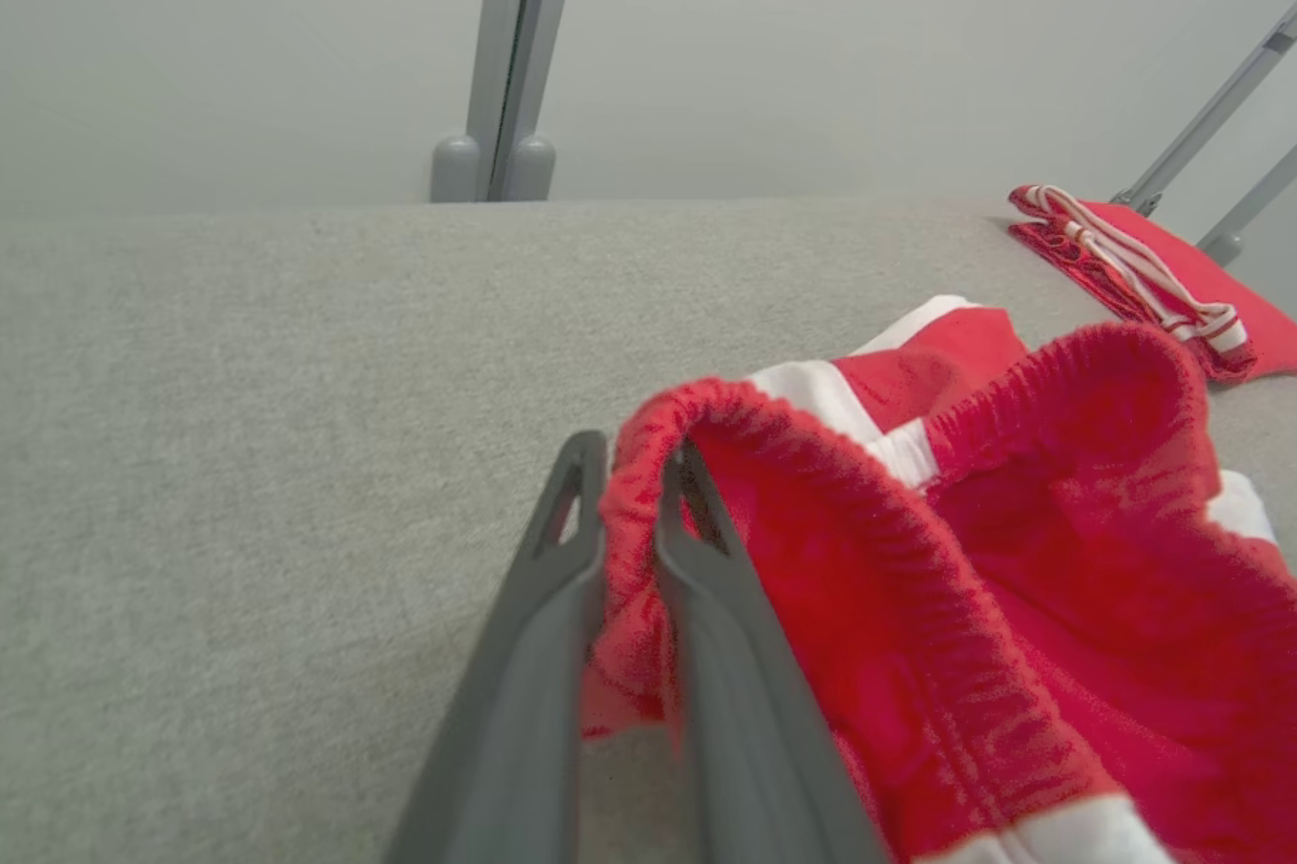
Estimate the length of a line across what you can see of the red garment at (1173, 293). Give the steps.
True size ≈ 21.3 cm
Edges: (1018, 188), (1293, 374)
Size in the image = √((1293 − 1018)² + (374 − 188)²) = 332 px
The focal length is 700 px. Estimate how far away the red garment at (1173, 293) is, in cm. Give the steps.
Depth = focal length × true size ÷ size in the image = 700 × 21.3 ÷ 332 = 44.9 cm
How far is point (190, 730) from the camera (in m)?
0.149
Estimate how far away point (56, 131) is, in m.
0.455
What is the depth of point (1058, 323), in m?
0.394
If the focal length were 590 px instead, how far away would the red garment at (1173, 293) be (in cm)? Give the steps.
Depth = focal length × true size ÷ size in the image = 590 × 21.3 ÷ 332 = 37.9 cm
